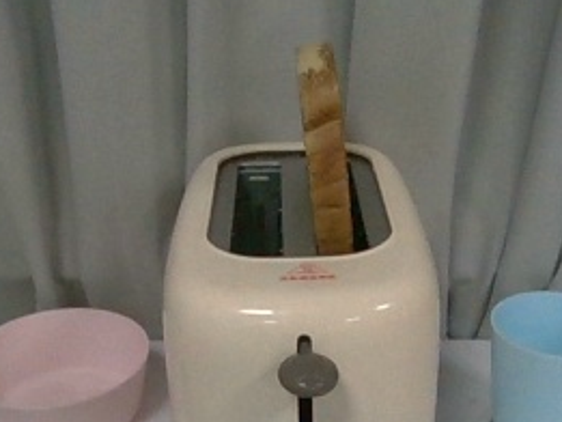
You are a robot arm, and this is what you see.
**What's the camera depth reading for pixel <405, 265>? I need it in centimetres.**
37.6 cm

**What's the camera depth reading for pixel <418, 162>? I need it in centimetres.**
53.6 cm

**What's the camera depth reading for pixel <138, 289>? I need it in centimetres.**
59.6 cm

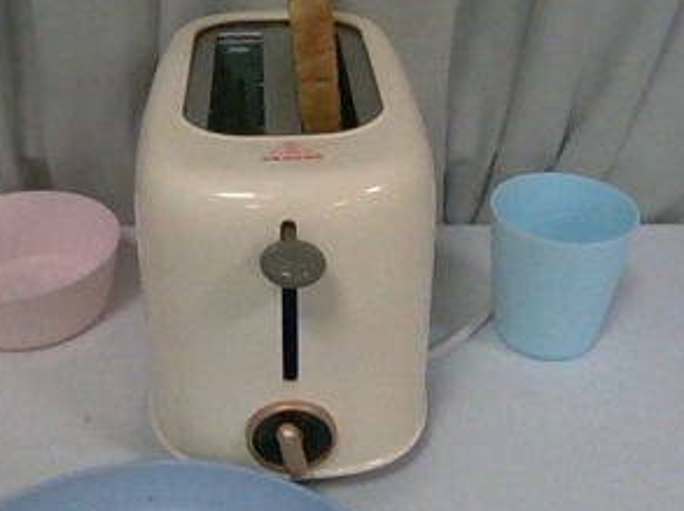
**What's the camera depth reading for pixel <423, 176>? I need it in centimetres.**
37.1 cm

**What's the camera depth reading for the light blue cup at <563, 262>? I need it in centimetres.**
47.8 cm

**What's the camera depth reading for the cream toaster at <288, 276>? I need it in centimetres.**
34.2 cm

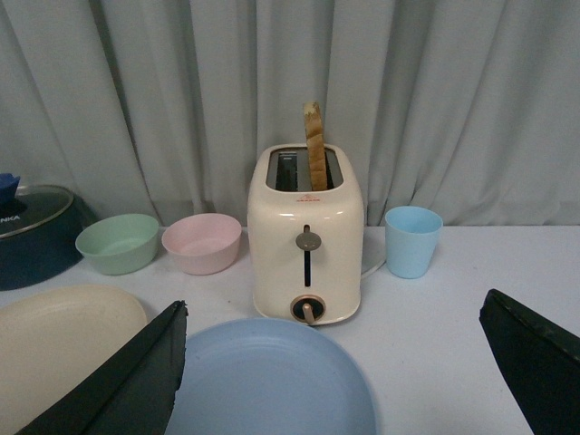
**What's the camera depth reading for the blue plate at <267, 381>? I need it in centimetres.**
36.6 cm

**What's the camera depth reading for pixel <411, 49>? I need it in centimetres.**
47.2 cm

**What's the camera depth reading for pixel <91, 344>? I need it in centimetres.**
41.5 cm

